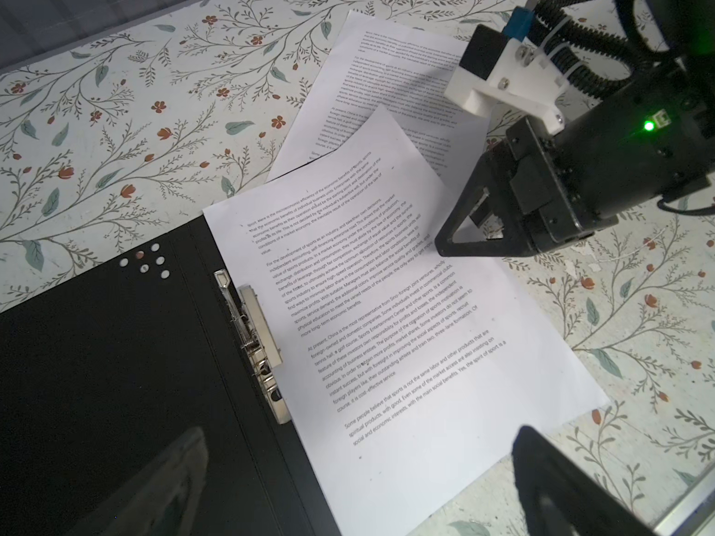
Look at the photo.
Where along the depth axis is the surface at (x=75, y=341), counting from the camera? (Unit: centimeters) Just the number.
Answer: 27
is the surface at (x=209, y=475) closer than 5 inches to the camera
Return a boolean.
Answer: false
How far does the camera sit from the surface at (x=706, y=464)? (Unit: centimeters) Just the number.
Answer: 24
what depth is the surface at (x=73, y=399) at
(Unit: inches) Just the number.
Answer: 10
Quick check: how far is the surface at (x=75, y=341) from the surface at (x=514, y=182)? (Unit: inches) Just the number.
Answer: 14
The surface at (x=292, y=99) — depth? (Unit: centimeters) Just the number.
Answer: 37
